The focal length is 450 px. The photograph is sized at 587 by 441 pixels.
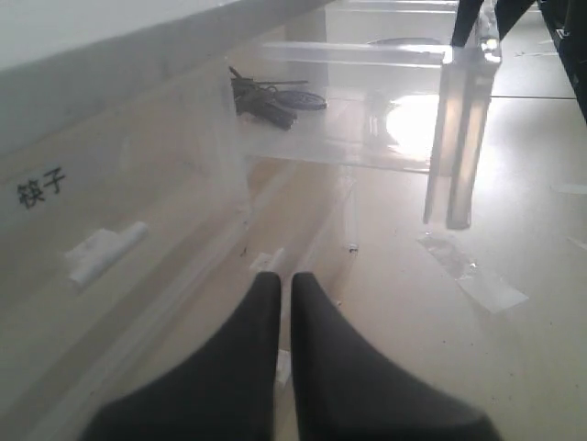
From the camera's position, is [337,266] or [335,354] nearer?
[335,354]

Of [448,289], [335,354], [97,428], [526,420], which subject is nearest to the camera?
[97,428]

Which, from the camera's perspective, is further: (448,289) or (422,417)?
(448,289)

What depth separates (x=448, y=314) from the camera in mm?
314

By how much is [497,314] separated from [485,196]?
0.165 metres

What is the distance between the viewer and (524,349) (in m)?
0.284

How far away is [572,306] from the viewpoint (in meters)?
0.311

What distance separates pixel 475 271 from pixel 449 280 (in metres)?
0.024

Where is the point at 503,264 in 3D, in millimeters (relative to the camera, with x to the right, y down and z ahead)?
(165, 50, 356)

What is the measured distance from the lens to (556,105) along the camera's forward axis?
2.088ft

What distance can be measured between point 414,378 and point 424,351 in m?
0.240

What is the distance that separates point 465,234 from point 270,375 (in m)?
0.359

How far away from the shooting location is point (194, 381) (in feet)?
0.214

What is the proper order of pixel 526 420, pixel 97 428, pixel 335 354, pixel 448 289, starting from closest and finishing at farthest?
pixel 97 428 → pixel 335 354 → pixel 526 420 → pixel 448 289

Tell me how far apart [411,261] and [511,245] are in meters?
0.084

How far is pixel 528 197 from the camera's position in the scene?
1.430ft

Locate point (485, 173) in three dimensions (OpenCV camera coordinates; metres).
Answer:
(0.207, -0.029, 0.486)

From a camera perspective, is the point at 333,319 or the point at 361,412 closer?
the point at 361,412

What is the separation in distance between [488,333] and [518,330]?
2.0 cm

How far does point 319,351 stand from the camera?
0.078m

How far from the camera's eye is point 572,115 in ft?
1.963

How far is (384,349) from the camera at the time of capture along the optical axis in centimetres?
29.4

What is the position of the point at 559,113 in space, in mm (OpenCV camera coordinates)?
(358, -115, 609)
